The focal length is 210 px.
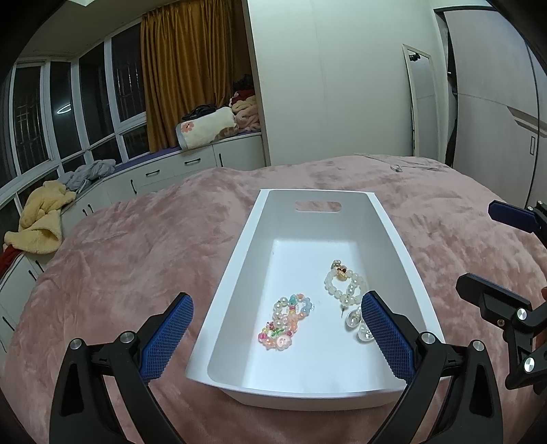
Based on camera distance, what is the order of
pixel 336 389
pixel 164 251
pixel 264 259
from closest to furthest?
pixel 336 389 < pixel 264 259 < pixel 164 251

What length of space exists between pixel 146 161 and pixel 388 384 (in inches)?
72.03

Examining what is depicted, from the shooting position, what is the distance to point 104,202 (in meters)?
1.324

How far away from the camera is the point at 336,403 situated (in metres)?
0.117

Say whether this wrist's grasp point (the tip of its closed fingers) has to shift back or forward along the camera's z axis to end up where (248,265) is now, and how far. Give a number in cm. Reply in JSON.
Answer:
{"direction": "forward", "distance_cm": 8.0}

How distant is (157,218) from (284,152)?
95.6cm

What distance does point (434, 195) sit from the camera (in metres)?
0.475

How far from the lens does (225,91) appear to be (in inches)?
59.09

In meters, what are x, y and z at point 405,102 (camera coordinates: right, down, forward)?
(1.012, -1.044, 1.159)

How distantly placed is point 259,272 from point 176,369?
163 mm

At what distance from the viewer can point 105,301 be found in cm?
29.0

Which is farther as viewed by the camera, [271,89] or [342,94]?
[342,94]

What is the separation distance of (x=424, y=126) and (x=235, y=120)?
1.563 meters

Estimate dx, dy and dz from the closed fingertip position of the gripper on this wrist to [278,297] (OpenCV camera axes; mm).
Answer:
(4, 50, 147)

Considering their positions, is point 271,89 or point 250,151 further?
point 250,151

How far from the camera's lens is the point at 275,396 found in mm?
95

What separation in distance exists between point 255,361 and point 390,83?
175.8 centimetres

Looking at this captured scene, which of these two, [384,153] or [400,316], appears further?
[384,153]

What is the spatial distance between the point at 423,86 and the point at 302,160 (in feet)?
4.369

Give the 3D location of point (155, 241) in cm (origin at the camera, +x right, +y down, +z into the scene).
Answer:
(-24.2, 1.2, 37.4)

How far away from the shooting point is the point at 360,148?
4.293 ft

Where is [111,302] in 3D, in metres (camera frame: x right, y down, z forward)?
(-0.304, 0.124, 0.287)

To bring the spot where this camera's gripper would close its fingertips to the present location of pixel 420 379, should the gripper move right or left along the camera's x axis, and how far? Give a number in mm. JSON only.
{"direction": "right", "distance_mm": 48}

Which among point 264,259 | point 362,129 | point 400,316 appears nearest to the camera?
point 400,316

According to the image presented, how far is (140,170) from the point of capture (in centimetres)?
138.2

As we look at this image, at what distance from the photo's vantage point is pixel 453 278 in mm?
259

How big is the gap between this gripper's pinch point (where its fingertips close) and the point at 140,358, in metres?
0.090
